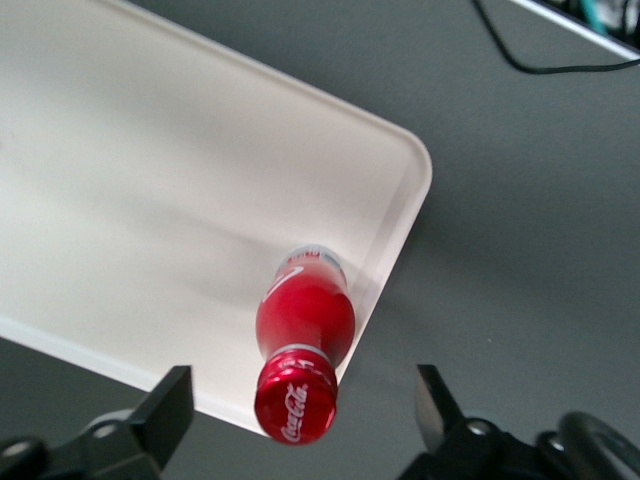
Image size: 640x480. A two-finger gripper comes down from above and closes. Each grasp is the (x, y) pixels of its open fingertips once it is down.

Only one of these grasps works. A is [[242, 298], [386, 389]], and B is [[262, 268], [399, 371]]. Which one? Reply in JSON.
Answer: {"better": "A", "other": "slips"}

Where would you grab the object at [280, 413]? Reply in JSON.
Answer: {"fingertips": [[237, 365], [359, 373]]}

